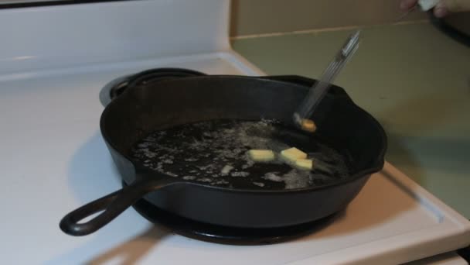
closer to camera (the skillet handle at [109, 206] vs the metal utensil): skillet handle
